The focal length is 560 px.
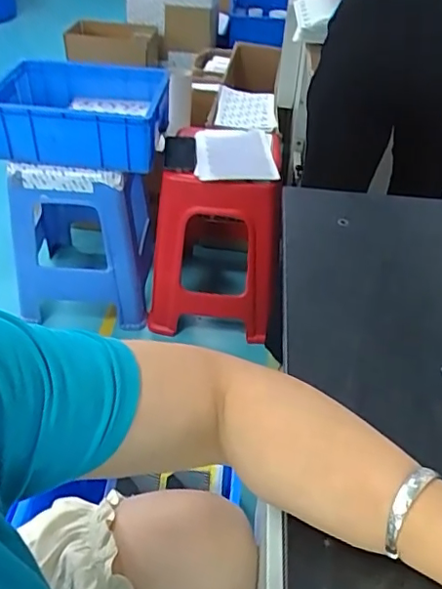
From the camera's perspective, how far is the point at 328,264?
0.570m

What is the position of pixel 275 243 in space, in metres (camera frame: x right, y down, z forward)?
(0.121, -0.113, 1.240)

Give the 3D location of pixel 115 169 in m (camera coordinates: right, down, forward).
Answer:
(-0.239, -0.284, 1.263)

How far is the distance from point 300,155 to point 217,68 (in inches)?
34.37

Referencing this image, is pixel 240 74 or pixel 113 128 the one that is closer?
pixel 113 128

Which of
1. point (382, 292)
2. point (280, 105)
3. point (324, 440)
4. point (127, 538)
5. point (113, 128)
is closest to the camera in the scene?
point (324, 440)

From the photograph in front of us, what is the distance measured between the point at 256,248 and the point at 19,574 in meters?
1.023

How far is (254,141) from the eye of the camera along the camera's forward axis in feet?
4.345

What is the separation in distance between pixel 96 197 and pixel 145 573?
98.2cm

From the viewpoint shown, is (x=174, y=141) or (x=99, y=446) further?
(x=174, y=141)

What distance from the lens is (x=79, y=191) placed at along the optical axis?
1292mm

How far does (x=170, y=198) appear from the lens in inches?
50.83

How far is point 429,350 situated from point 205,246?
50.37 inches

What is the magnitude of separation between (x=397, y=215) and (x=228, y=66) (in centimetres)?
158.4

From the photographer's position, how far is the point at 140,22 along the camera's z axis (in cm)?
253.5

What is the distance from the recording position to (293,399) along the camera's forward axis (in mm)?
391

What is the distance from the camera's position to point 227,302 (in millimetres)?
1388

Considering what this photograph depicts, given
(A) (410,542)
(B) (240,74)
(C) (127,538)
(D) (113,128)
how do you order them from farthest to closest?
(B) (240,74)
(D) (113,128)
(C) (127,538)
(A) (410,542)

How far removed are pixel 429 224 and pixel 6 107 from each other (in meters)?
0.991

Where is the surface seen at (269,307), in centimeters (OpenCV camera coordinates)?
(11.7, 3.0, 134.5)

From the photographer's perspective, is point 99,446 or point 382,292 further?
point 382,292

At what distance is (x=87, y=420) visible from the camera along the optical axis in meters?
0.346

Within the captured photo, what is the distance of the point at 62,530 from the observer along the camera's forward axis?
494 mm
